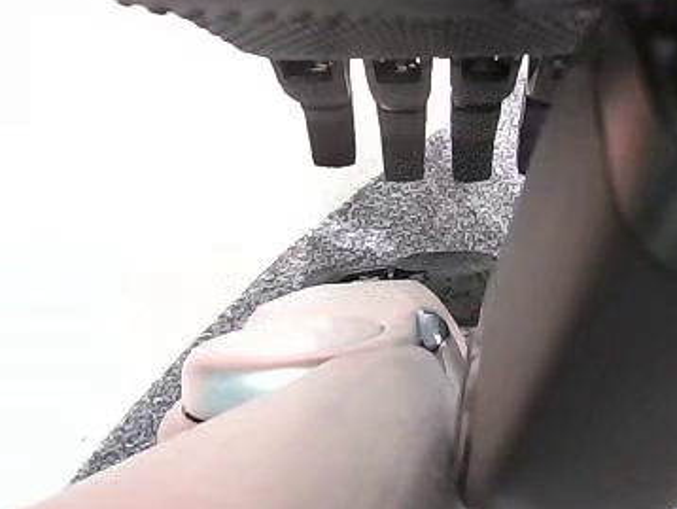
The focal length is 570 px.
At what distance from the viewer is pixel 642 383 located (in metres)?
0.082

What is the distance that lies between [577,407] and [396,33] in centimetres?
6.8

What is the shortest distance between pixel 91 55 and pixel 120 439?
0.350 metres

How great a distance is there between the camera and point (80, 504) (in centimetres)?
8.9

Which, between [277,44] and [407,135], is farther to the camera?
[407,135]

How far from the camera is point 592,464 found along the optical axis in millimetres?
103

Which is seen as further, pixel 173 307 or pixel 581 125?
pixel 173 307

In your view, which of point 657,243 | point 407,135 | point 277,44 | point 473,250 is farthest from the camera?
point 473,250

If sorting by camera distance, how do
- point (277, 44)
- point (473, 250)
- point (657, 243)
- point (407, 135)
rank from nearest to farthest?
point (657, 243) < point (277, 44) < point (407, 135) < point (473, 250)

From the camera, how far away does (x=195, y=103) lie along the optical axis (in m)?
0.553

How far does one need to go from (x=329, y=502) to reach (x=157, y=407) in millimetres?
475

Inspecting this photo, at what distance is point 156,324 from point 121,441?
0.330 feet

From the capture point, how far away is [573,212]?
75 mm

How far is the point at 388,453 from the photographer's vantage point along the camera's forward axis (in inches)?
4.92

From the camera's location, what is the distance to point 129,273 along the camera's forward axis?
55.3 cm

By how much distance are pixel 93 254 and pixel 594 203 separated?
547 millimetres

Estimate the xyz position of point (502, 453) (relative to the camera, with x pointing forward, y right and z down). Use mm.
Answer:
(117, 33, 40)

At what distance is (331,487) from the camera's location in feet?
0.342

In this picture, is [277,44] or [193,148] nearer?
[277,44]

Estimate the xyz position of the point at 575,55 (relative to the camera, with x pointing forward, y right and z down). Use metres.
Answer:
(0.073, 0.032, -0.027)

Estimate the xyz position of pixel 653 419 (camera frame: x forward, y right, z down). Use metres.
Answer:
(0.087, 0.050, 0.026)

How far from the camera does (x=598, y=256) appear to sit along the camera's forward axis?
0.073 meters

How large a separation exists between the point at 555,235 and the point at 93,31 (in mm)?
590
